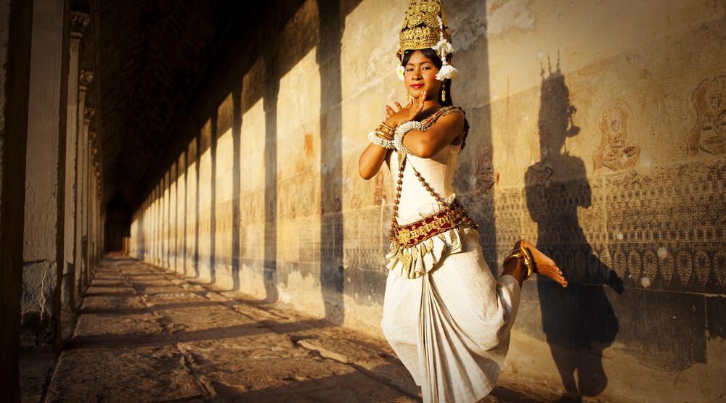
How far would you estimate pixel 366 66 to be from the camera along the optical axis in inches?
221

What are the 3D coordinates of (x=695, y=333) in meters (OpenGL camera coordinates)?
(1.65, -0.66, -2.28)

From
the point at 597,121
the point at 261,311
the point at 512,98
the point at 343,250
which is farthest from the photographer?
the point at 261,311

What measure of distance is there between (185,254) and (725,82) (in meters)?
17.9

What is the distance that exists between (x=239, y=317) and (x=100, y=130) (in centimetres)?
1335

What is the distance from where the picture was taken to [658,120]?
2.50 m

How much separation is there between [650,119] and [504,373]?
198 cm

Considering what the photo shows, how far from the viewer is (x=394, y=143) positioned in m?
1.94

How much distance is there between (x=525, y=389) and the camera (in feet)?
9.95

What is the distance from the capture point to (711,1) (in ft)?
7.45

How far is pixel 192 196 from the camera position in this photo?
17047 mm

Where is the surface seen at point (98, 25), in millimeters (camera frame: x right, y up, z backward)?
(-5076, 3391, -8828)

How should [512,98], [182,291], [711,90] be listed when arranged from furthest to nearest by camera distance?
1. [182,291]
2. [512,98]
3. [711,90]

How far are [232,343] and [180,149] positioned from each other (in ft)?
58.5

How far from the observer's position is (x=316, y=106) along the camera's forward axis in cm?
696

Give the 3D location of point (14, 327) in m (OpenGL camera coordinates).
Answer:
(-1.16, -0.42, -1.54)

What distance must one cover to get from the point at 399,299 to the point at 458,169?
2.15 metres

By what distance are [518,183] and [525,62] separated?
87cm

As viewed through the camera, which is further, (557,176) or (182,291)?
(182,291)

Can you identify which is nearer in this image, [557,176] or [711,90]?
[711,90]

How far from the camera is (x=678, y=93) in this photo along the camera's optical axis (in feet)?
7.91

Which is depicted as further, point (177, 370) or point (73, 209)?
point (73, 209)

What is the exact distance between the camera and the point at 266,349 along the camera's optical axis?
4.34 metres
